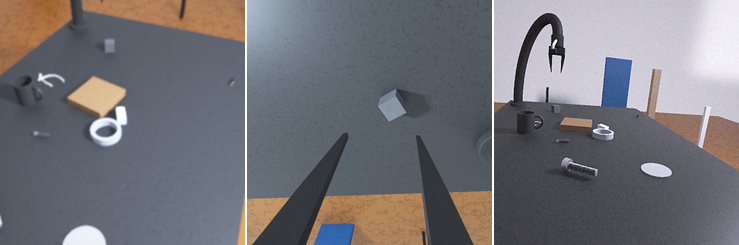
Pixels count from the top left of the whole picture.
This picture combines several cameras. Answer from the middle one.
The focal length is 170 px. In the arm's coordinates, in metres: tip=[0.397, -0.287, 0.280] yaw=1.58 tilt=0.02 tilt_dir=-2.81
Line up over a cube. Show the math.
Cube: at (392, 105)
Where the gripper would land: (393, 62)
Offset right in the image ≈ 0.001 m
Offset up in the image ≈ -0.072 m
Image right, in the arm's axes = (cos(yaw), sin(yaw)) = (cos(1.58), sin(1.58)) = (-0.009, 1.000)
Image up, in the arm's axes = (-sin(yaw), cos(yaw)) = (-1.000, -0.009)
Move = offset right × image right + offset up × image up = 0.001 × (-0.009, 1.000) + (-0.072) × (-1.000, -0.009) = (0.072, 0.002) m
Target = tip + move = (0.397, -0.287) + (0.072, 0.002) = (0.469, -0.285) m
Distance to move = √(0.072² + 0.002²) = 0.072 m
Already lined up (within 0.02 m)? 0.072 ≥ 0.02, so no
